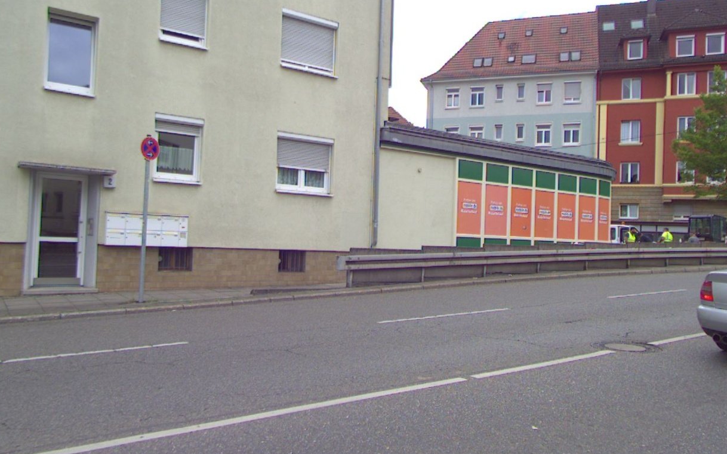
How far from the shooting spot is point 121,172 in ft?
38.7

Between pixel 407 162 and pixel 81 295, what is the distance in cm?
926

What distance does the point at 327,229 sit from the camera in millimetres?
14906

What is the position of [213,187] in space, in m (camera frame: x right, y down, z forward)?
(-3.39, -0.87, 13.04)

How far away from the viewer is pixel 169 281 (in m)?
12.5

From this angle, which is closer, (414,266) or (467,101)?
(414,266)

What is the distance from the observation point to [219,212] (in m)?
13.1

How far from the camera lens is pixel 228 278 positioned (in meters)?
13.3

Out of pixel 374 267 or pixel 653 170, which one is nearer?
pixel 374 267

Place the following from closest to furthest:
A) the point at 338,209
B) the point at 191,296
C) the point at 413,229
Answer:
the point at 191,296 < the point at 338,209 < the point at 413,229

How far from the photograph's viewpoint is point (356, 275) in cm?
1326

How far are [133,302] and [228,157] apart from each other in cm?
440

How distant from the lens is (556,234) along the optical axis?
20.4 metres

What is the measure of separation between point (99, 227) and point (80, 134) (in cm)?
181

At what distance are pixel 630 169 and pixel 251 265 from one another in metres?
48.0

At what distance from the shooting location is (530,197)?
1956cm

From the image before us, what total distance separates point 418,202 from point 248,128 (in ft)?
18.2

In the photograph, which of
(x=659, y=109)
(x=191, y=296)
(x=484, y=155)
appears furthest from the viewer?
(x=659, y=109)

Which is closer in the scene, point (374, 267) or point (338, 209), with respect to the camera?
point (374, 267)

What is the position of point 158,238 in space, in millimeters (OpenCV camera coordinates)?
(-4340, 233, 12183)

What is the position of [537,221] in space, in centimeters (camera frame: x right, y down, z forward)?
(572, -18, 1986)

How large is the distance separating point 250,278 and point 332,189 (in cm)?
309

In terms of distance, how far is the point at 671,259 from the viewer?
2082 cm
